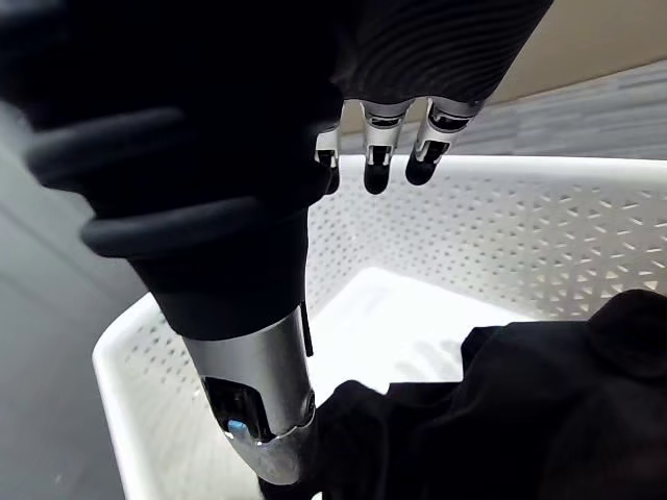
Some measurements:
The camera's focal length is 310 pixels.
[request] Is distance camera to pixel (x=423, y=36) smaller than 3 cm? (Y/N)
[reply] N
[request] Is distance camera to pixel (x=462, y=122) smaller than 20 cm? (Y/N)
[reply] Y
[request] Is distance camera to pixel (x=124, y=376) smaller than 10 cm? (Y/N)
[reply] N
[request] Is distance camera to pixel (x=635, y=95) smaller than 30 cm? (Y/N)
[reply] Y
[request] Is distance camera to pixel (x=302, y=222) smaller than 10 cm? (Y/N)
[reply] Y
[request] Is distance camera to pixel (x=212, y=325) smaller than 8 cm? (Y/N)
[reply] Y
